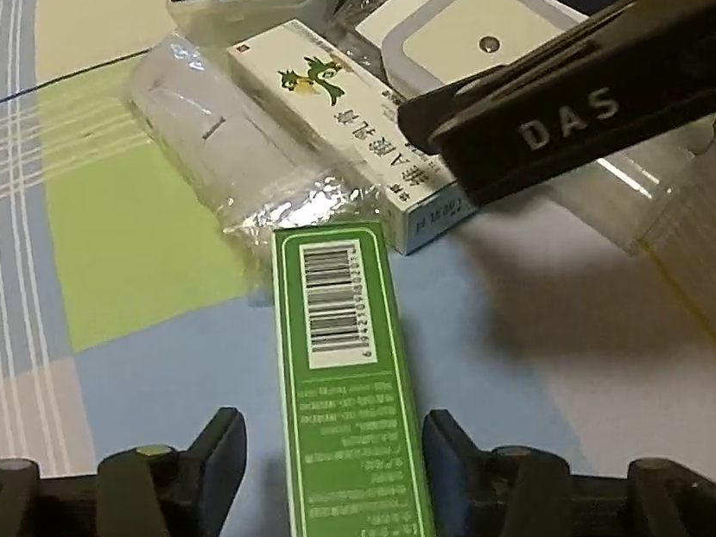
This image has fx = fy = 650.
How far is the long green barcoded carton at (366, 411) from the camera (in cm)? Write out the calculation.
Real size ≈ 2.9 cm
Edge pixels: (283, 419), (415, 407)
Apparent size = sqrt((415 - 283)^2 + (419 - 407)^2) = 133 px
Distance = focal length * real size / apparent size = 650 * 2.9 / 133 = 14.2 cm
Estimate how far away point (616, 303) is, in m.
0.22
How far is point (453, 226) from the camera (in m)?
0.24
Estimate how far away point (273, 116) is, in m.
0.25
